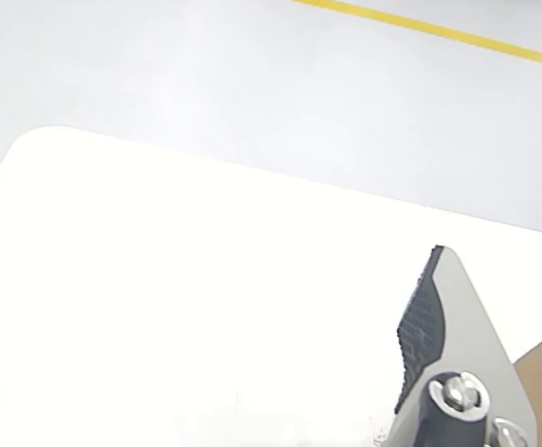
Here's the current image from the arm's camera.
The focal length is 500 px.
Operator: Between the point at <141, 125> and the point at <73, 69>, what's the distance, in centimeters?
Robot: Estimated: 34.0 centimeters.
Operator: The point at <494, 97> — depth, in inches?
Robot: Around 81.6 inches.
